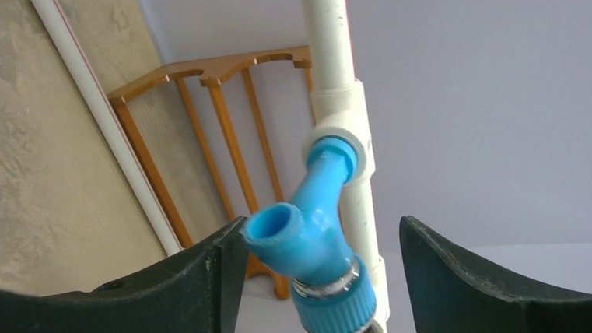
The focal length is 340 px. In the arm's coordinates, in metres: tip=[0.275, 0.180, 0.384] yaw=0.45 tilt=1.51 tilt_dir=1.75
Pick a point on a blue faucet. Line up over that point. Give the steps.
Blue faucet: pixel (311, 235)
Where the gripper would land: (324, 219)
Gap right in the picture ≈ -0.024 m
Gap up in the picture ≈ -0.013 m
Picture right, in the arm's axes = (cos(yaw), sin(yaw)) = (cos(0.45), sin(0.45)) = (0.900, 0.435)
Picture up, in the arm's axes = (-sin(yaw), cos(yaw)) = (-0.435, 0.900)
Move = gap right × picture right + gap up × picture up = -0.024 × (0.900, 0.435) + (-0.013) × (-0.435, 0.900) = (-0.016, -0.022) m
Target = tip + move = (0.275, 0.180) + (-0.016, -0.022) = (0.259, 0.158) m
Length of the move = √((-0.016)² + (-0.022)²) = 0.027 m
Lined up to begin with (within 0.02 m)? 0.027 ≥ 0.02, so no
